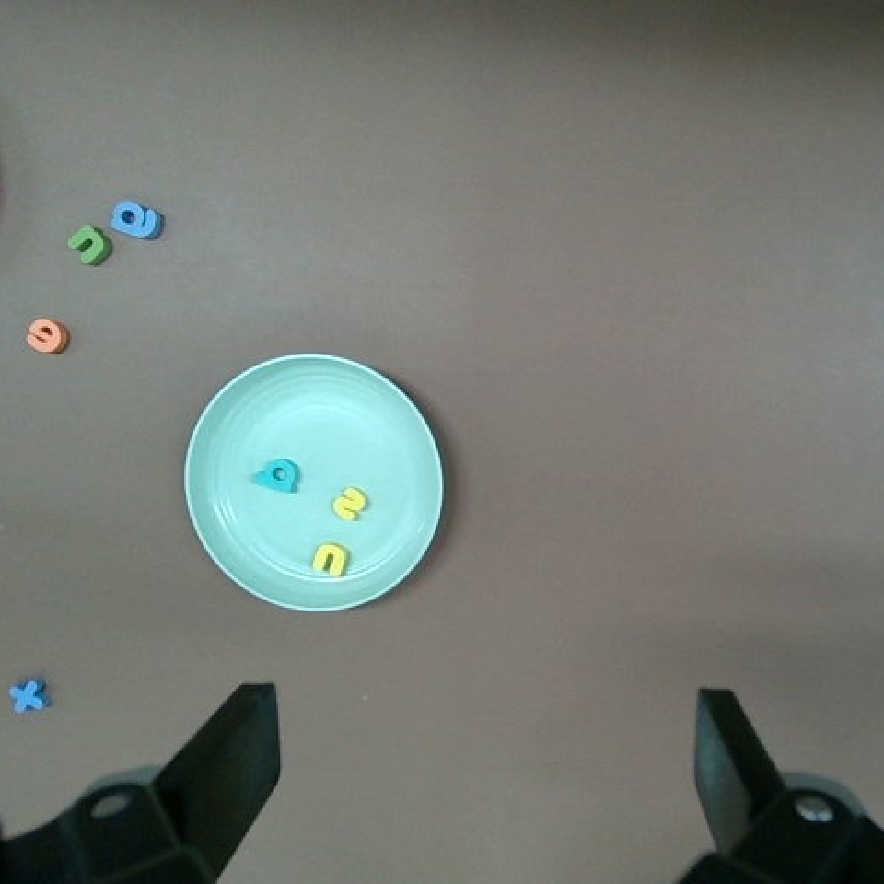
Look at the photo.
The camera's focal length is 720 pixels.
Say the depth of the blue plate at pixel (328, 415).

21.9 in

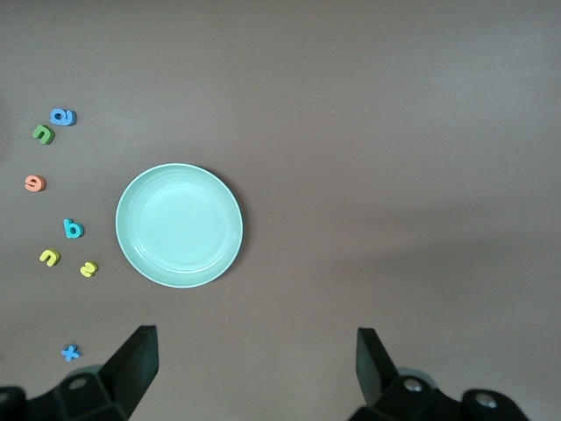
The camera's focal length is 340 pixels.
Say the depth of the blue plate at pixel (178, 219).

21.5 in

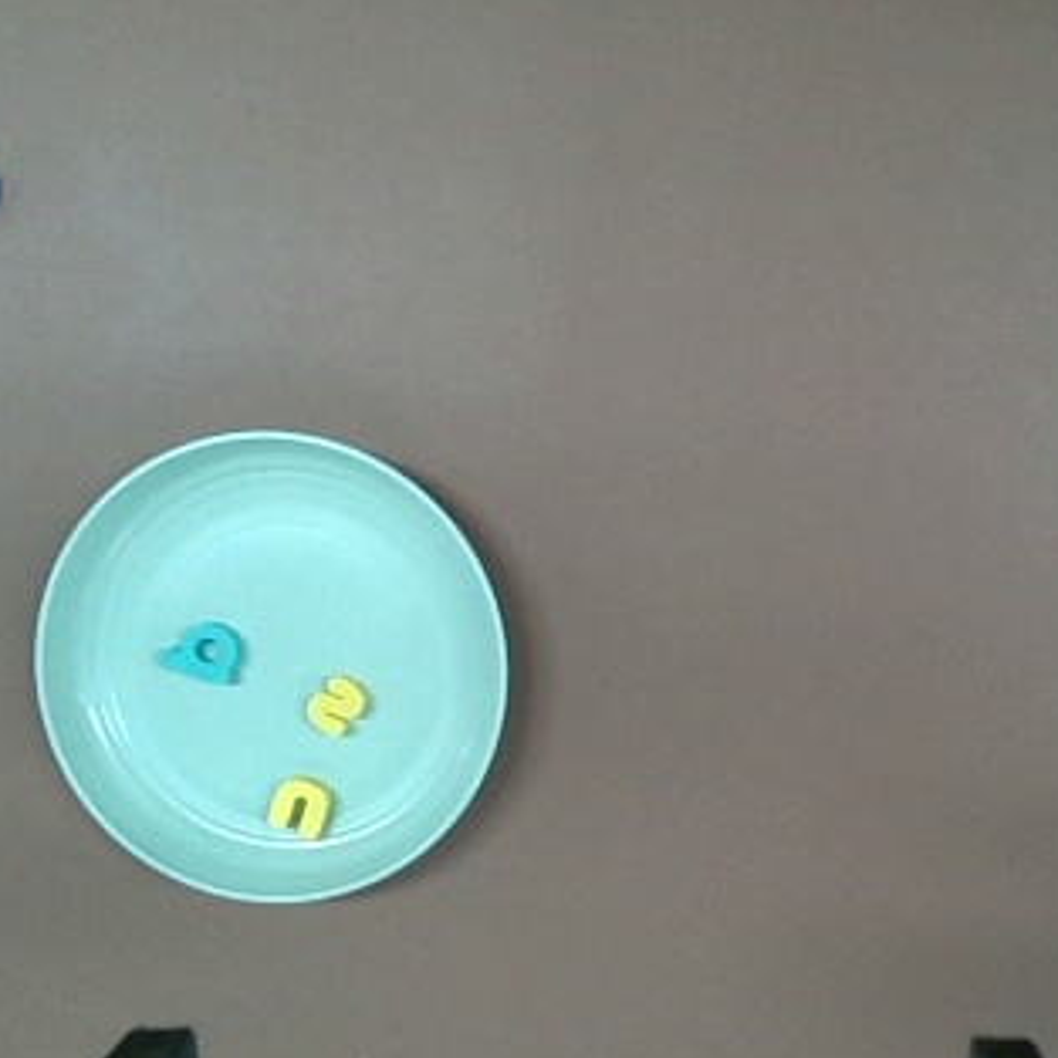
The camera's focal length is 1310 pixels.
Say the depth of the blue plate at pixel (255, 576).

22.0 in

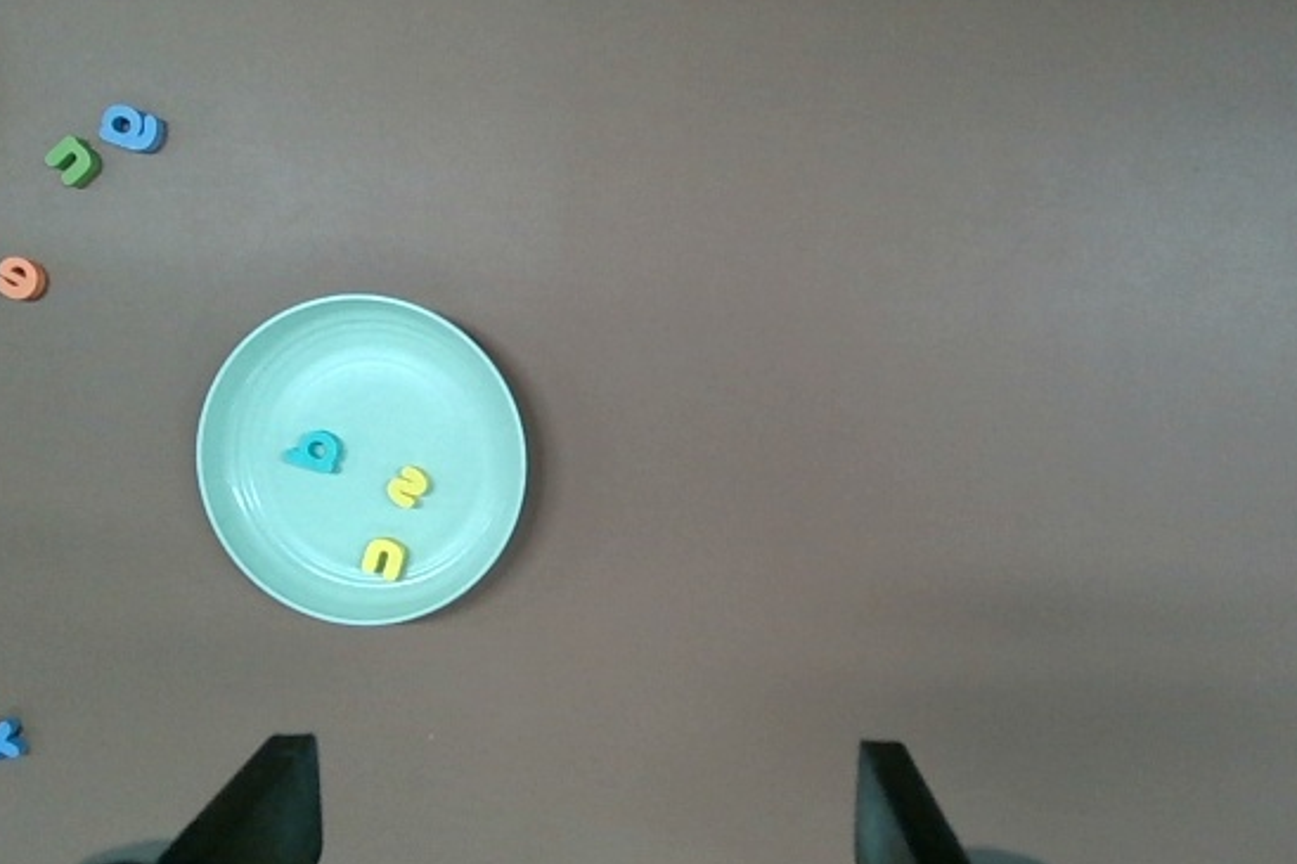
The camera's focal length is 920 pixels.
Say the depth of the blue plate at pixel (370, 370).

22.0 in

